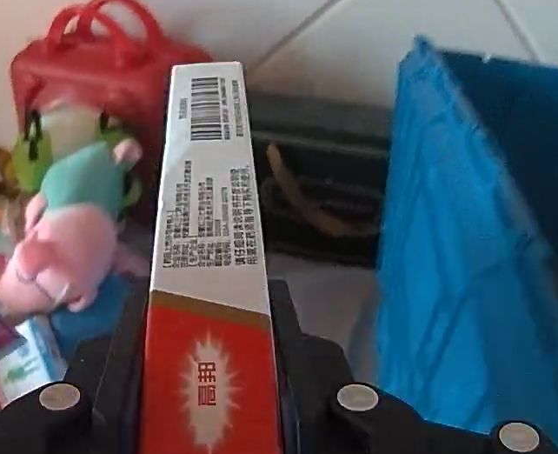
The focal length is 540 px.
From this vantage point, how far off is pixel (222,285)?
A) 101 mm
B) 221 mm
C) 47 mm
Answer: A
From the camera's point of view, is pixel (146,115) more than 300 mm away?
A) Yes
B) No
Answer: A
Which is at a greater distance from the camera, pixel (548,397) or pixel (553,210)?
A) pixel (548,397)
B) pixel (553,210)
Answer: B
What's the distance from my viewpoint to pixel (325,185)?
A) 448 mm
B) 630 mm
Answer: B
closest to cam between pixel (270,39) and pixel (275,184)?
A) pixel (270,39)
B) pixel (275,184)
Answer: B
What distance is there between pixel (553,210) and pixel (548,397)?
A) 1024 mm
B) 487 mm
Answer: B
